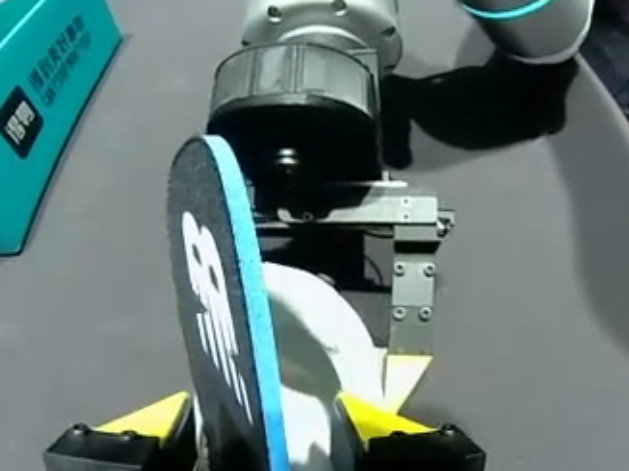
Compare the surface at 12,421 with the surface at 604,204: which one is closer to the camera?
The surface at 12,421
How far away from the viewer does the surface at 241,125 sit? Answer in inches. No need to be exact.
Approximately 6 inches
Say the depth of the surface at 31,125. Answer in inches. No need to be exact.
Approximately 13 inches
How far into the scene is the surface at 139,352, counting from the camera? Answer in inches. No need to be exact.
Approximately 10 inches
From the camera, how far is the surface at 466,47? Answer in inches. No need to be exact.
Approximately 16 inches
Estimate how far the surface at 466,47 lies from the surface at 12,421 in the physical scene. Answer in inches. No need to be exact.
Approximately 22 inches
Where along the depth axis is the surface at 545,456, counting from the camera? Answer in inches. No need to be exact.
Approximately 7 inches
